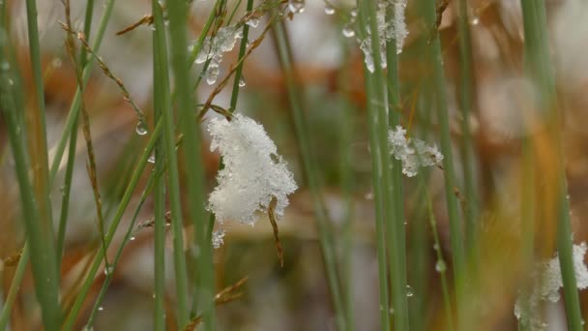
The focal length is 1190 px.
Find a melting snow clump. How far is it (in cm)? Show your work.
Position in the image: (247, 171)
Edge pixels: (237, 114), (254, 222)
Apparent size = √((254 − 237)² + (222 − 114)²) = 109 px
True size ≈ 2.8 cm
Depth = focal length × true size / apparent size = 1190 × 2.8 / 109 = 30.6 cm
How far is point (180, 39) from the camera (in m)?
0.225
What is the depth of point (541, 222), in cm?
32.7
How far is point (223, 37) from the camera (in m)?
0.308
